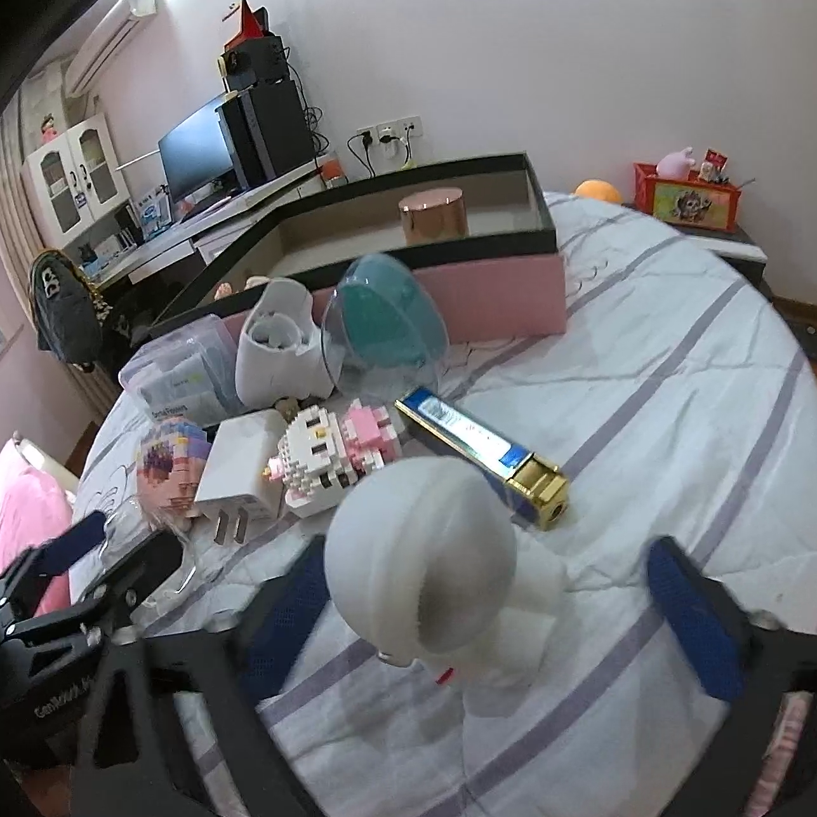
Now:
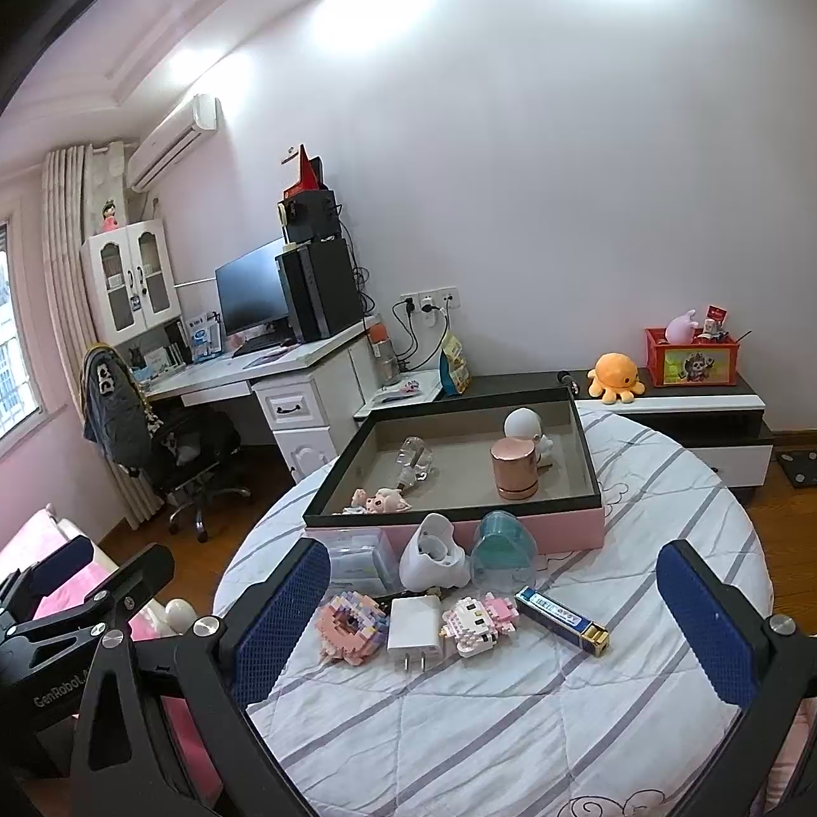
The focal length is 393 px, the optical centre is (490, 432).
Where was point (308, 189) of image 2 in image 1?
[251, 38]
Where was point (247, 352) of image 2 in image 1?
[195, 214]
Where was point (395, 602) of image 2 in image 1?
[221, 426]
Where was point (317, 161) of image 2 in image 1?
[262, 11]
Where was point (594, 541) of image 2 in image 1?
[549, 318]
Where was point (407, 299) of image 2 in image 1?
[364, 133]
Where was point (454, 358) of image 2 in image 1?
hidden
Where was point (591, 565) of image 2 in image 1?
[542, 357]
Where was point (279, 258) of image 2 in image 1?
[219, 109]
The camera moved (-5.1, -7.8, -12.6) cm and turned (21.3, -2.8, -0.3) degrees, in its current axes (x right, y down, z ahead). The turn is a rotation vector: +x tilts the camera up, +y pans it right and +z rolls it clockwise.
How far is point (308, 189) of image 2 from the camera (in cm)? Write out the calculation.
In image 1: (251, 38)
Lens distortion: too large to triangulate
Depth by eye ≈ 116.1 cm
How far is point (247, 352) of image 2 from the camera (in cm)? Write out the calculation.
In image 1: (195, 214)
Lens distortion: too large to triangulate
Depth by eye ≈ 155.9 cm
